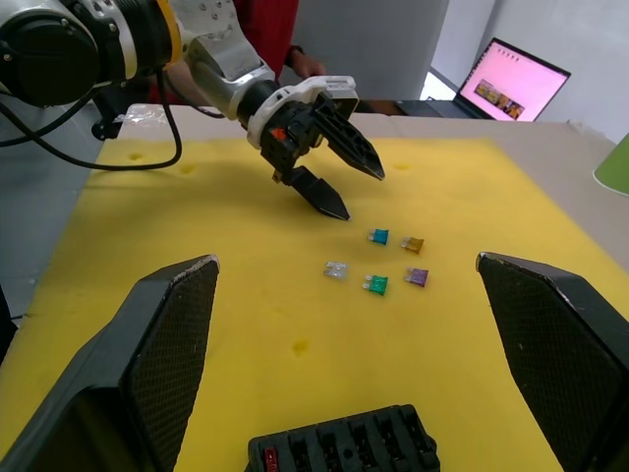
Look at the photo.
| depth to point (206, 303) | 3.8 inches |
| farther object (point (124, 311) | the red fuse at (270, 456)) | the red fuse at (270, 456) |
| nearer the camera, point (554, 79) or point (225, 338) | point (225, 338) |
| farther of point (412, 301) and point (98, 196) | point (98, 196) |
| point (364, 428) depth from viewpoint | 7.8 inches |
